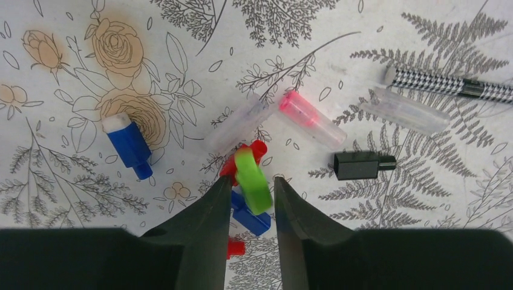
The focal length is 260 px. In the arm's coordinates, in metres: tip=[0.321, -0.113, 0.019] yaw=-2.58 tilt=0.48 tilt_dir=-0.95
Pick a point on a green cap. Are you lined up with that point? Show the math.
Green cap: pixel (250, 176)
Going straight down, the gripper lands at: (253, 180)
Offset right in the picture ≈ -0.001 m
Offset up in the picture ≈ 0.010 m
Picture right, in the arm's axes = (cos(yaw), sin(yaw)) = (cos(-2.58), sin(-2.58)) = (-0.846, -0.533)
Picture up, in the arm's axes = (-sin(yaw), cos(yaw)) = (0.533, -0.846)
Move = offset right · picture right + offset up · picture up = -0.001 · (-0.846, -0.533) + 0.010 · (0.533, -0.846) = (0.006, -0.008) m
Goal = tip + move = (0.321, -0.113) + (0.006, -0.008) = (0.327, -0.121) m
Length of the move = √(0.006² + (-0.008)²) = 0.010 m
Lined up (within 0.02 m)? 0.010 < 0.02, so yes
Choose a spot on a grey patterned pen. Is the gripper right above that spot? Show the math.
Grey patterned pen: pixel (408, 78)
Going straight down, the gripper lands at: (253, 180)
Offset right in the picture ≈ 0.079 m
Offset up in the picture ≈ 0.056 m
Picture right, in the arm's axes = (cos(yaw), sin(yaw)) = (cos(-2.58), sin(-2.58)) = (-0.846, -0.533)
Picture up, in the arm's axes = (-sin(yaw), cos(yaw)) = (0.533, -0.846)
Move = offset right · picture right + offset up · picture up = 0.079 · (-0.846, -0.533) + 0.056 · (0.533, -0.846) = (-0.037, -0.089) m
Goal = tip + move = (0.321, -0.113) + (-0.037, -0.089) = (0.284, -0.202) m
Length of the move = √((-0.037)² + (-0.089)²) = 0.096 m
Lined up (within 0.02 m)? 0.096 ≥ 0.02, so no
